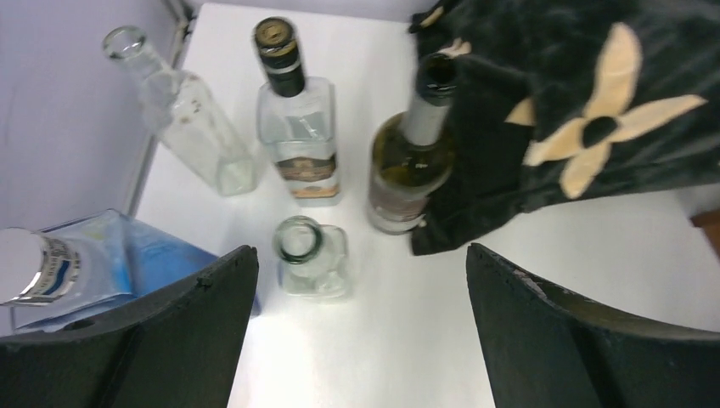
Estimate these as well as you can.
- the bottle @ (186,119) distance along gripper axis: 176 millimeters
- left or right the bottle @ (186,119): Left
